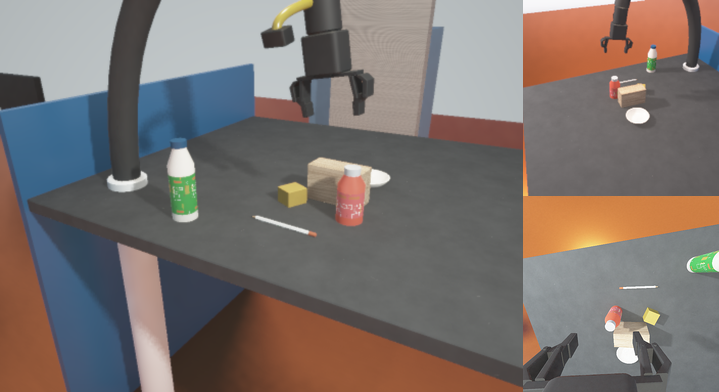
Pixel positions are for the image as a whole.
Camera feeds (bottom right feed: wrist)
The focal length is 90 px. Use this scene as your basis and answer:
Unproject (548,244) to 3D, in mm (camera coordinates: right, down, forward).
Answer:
(-900, -609, 1061)

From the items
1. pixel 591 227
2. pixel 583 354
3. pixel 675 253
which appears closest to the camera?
pixel 675 253

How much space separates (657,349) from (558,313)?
435 millimetres

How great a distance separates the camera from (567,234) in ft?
3.30

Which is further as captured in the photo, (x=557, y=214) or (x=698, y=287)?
(x=557, y=214)

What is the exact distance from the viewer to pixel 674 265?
0.29 meters

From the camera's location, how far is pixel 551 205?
95.7 cm

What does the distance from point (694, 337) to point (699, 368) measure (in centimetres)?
15.8

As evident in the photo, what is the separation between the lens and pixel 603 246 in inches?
11.88

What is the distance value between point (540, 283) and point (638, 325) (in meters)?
0.44

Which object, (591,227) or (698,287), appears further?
(591,227)

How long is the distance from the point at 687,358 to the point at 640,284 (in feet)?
1.24

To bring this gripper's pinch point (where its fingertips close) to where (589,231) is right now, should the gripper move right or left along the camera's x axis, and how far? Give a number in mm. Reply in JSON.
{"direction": "left", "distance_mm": 328}

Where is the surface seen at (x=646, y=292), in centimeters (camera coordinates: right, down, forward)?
(9.5, -0.5, 32.1)

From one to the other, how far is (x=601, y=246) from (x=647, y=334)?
336 millimetres

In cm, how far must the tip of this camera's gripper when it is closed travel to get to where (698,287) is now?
34.6

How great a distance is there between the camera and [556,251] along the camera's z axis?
3.508 ft

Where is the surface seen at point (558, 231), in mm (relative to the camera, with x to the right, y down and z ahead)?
(-733, -741, 1011)

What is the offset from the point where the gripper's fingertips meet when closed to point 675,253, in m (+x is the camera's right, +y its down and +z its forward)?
(0.203, -0.203, 0.145)

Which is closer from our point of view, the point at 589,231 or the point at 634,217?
the point at 634,217

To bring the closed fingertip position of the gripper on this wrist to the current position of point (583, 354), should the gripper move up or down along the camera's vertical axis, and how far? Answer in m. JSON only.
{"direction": "down", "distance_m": 0.231}

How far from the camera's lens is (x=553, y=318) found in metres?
0.40

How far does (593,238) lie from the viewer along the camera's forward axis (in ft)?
3.23

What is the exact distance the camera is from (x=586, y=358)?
0.43 m

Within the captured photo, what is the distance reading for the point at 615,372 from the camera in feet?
1.41

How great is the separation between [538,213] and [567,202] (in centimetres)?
37.5

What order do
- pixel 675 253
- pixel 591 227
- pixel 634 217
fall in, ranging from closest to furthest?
pixel 675 253
pixel 634 217
pixel 591 227
